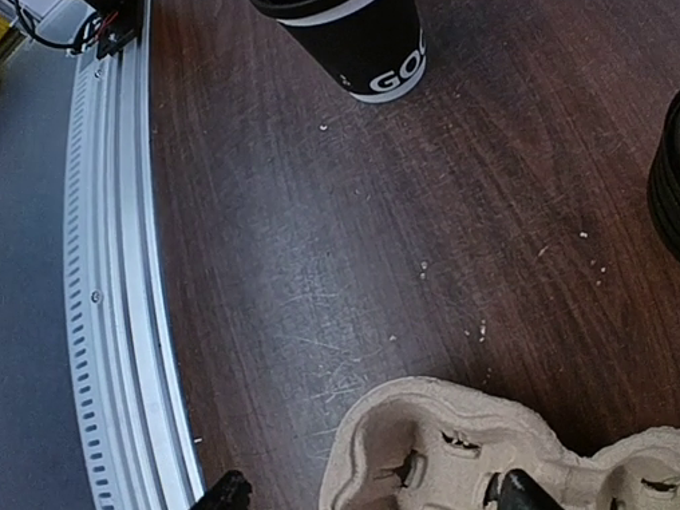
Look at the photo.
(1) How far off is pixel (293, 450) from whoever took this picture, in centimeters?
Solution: 25
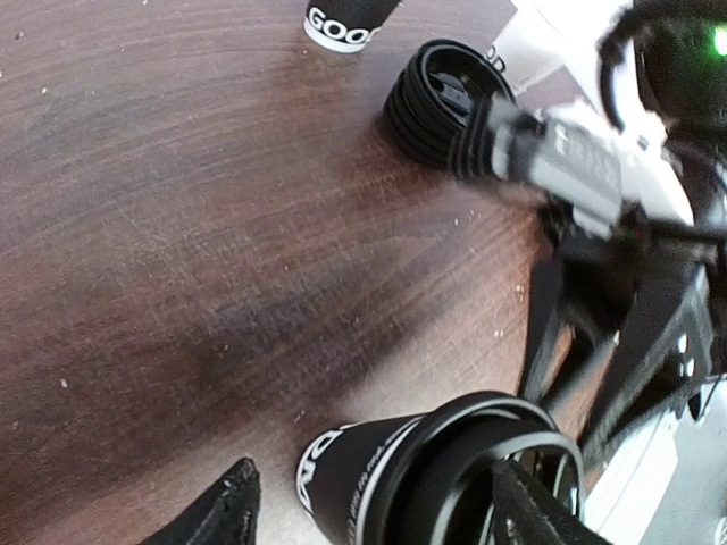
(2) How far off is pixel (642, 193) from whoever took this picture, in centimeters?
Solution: 11
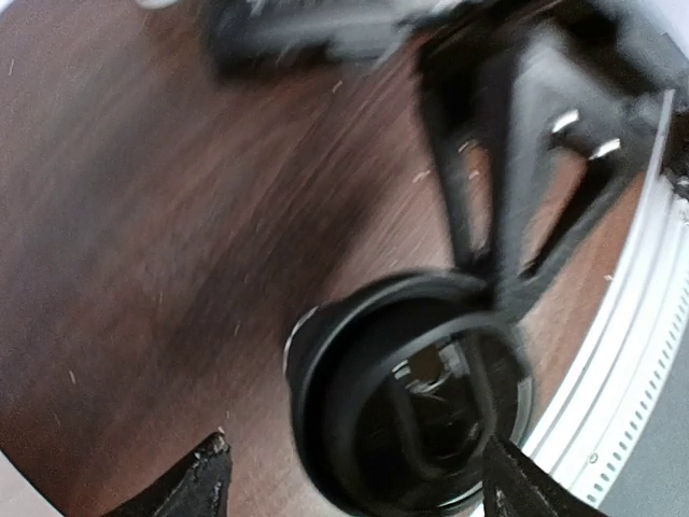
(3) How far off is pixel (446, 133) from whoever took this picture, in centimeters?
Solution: 12
